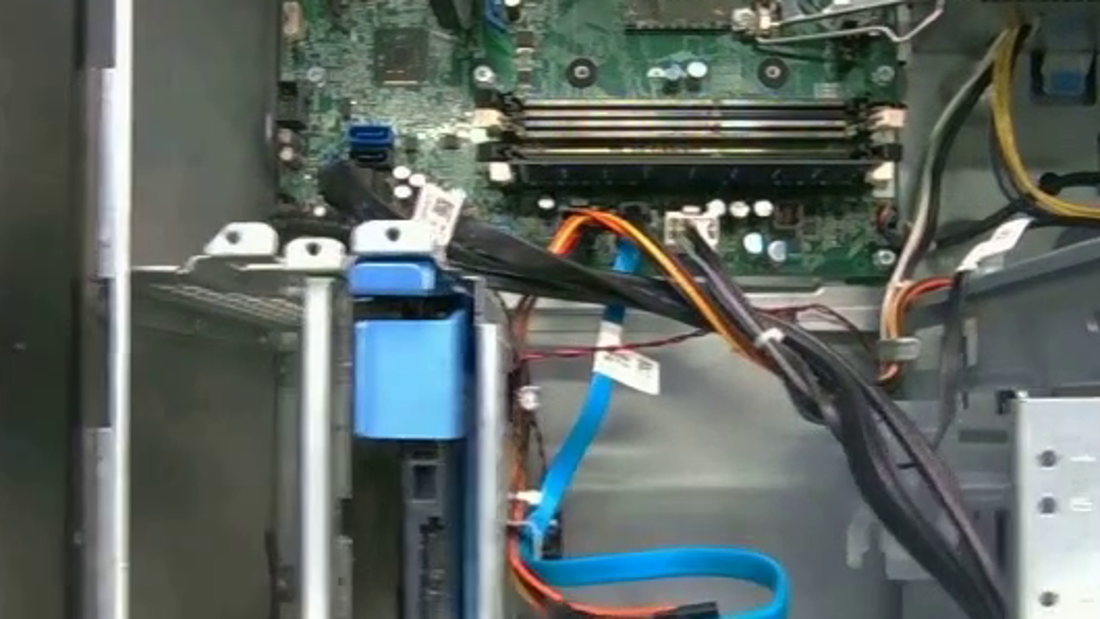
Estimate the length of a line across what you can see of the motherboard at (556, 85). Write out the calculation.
True size ~ 24.3 cm
Edges: (281, 85), (901, 85)
Size in the image = 901 - 281 = 620 px
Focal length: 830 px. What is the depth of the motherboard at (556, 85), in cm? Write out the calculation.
Depth = focal length * true size / size in the image = 830 * 24.3 / 620 = 32.5 cm
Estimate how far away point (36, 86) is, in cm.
16.8
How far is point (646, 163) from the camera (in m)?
0.294
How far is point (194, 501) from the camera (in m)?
0.252
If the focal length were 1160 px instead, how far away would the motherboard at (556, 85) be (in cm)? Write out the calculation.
Depth = focal length * true size / size in the image = 1160 * 24.3 / 620 = 45.5 cm
